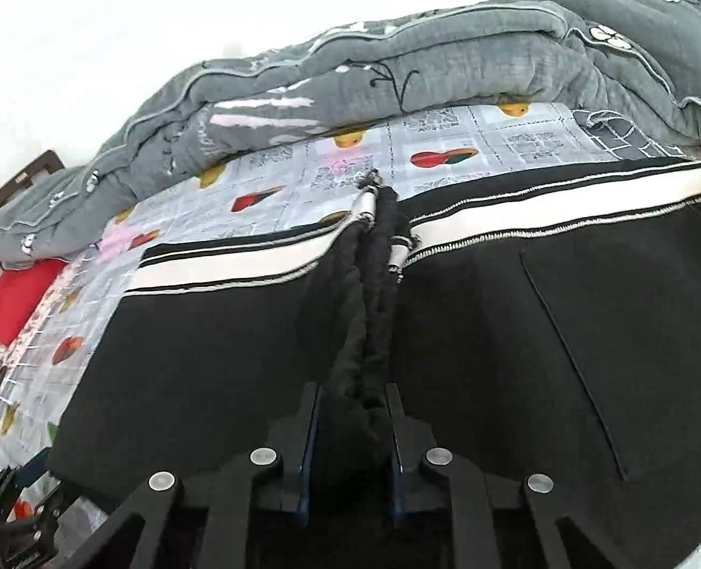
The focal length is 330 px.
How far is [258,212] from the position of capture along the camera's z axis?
1.273ft

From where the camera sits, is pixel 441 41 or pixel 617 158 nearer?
pixel 617 158

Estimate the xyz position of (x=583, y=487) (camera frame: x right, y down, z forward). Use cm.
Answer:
(9.2, 7.7, 8.8)

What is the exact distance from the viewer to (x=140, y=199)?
0.610 m

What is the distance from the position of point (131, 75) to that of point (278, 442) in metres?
1.061

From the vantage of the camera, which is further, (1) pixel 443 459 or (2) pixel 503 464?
(2) pixel 503 464

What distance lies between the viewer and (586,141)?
31.2 centimetres

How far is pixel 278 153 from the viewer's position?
0.483m

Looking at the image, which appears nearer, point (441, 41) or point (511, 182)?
point (511, 182)

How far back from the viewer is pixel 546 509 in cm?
5.1

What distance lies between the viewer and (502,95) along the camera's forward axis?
38.5 cm

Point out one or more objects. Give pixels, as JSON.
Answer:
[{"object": "pants", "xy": [507, 346]}]

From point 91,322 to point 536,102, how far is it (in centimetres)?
67.4

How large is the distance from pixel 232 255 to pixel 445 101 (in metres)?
0.369

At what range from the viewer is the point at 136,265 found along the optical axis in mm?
406

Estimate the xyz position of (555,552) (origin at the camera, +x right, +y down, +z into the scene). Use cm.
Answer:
(4.0, 5.0, 3.9)

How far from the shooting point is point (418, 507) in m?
0.062

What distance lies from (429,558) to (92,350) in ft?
1.226
